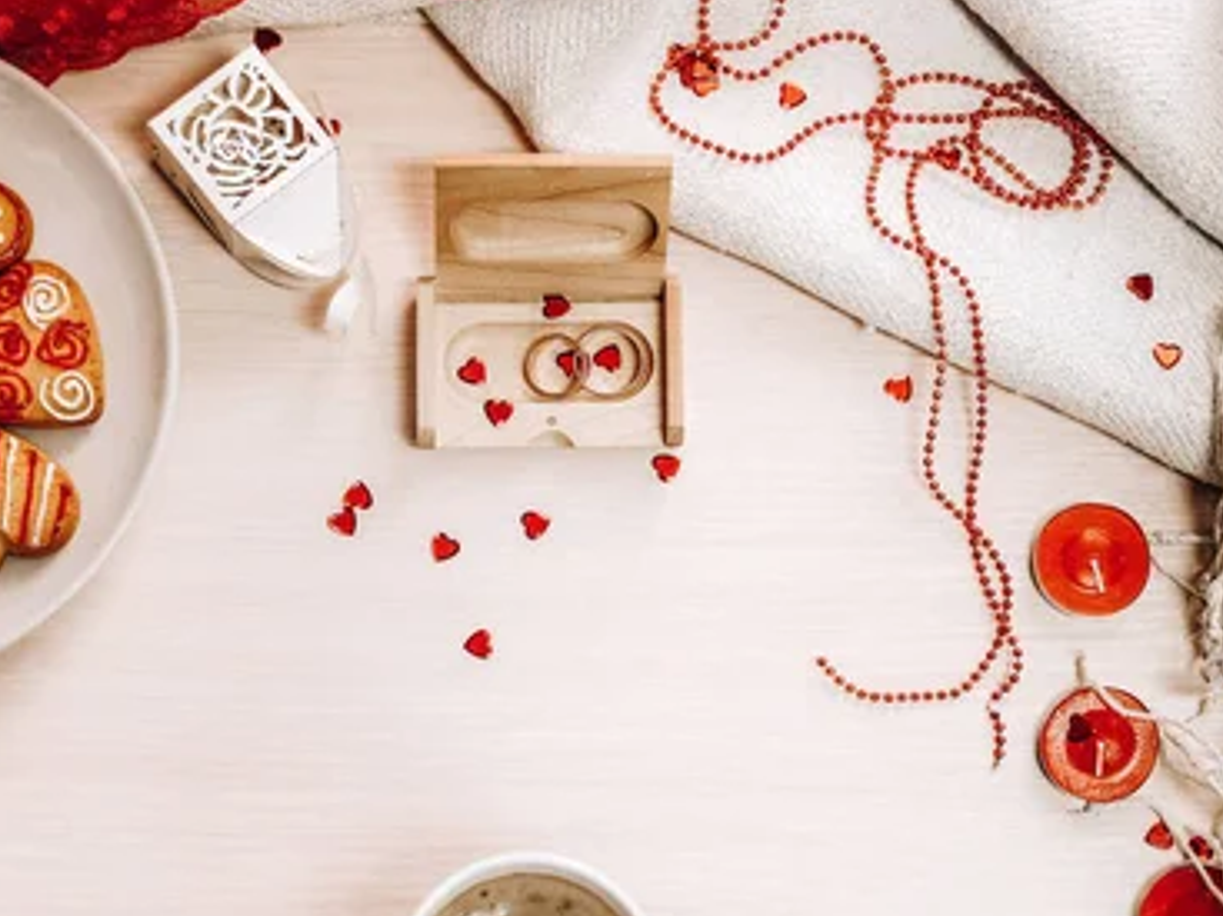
The camera sees the wooden ring box at a depth of 101.5 cm.
The camera sees the red bead necklace at a depth of 102.8 cm.
The camera sees the wooden box lid at a depth of 101.1 cm.
The camera sees the surface at [174, 767] at a depth of 100.9 cm.
The camera sees the surface at [614, 821] at a depth of 101.1 cm.
